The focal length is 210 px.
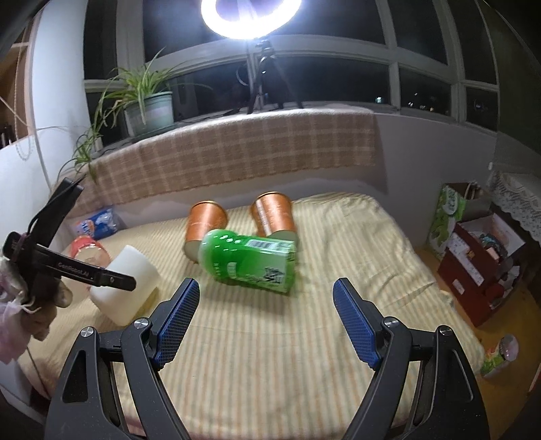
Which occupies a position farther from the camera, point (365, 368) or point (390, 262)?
point (390, 262)

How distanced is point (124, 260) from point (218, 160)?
0.879 feet

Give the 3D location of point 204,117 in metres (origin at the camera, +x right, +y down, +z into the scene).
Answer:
(-0.347, -0.596, 1.012)

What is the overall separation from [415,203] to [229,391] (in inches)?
24.94

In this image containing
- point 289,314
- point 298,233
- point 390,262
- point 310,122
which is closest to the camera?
point 289,314

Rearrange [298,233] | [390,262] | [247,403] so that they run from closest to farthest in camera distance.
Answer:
[247,403]
[390,262]
[298,233]

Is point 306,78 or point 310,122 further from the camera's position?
point 306,78

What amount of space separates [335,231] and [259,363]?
232 millimetres

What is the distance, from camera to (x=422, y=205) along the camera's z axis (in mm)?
505

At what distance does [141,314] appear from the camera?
0.755 ft

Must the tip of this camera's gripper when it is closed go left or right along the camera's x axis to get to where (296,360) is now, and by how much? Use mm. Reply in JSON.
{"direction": "right", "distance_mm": 28}

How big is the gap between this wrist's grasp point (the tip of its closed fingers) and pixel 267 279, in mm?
99

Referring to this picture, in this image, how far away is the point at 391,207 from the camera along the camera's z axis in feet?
1.662

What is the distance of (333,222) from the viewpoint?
0.342m

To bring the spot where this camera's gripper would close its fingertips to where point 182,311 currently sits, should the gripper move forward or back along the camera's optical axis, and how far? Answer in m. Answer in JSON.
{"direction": "back", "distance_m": 0.041}

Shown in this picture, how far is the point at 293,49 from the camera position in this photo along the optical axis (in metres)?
0.821

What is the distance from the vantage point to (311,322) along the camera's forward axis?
0.672 feet

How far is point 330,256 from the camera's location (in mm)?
285

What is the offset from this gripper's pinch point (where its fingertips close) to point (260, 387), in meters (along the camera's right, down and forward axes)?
(-0.007, 0.115, 0.021)

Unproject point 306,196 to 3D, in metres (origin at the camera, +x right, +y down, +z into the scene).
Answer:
(0.091, -0.065, 0.469)

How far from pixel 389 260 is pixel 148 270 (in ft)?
1.106

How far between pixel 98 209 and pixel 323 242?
57.3 centimetres

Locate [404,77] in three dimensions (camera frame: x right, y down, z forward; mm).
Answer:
(896, -957, 865)

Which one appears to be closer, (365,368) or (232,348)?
(365,368)

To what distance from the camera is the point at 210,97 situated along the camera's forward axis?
976 mm

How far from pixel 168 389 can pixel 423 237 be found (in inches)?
30.89

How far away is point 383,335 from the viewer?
6.4 cm
